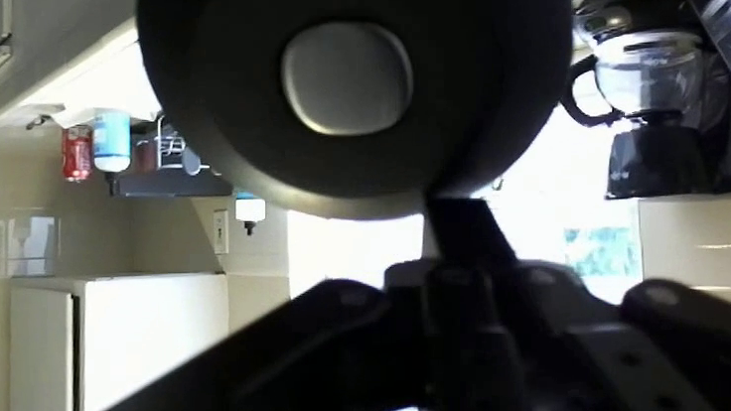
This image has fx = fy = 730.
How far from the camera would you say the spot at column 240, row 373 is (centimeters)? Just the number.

10.1

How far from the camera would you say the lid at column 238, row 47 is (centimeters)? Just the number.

14.1

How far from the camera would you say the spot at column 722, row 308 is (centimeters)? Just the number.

12.2

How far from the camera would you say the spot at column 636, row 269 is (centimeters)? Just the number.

106.5

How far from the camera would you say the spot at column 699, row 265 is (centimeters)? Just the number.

97.4

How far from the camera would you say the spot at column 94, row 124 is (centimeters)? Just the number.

144.9

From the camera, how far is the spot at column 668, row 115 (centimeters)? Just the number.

91.0

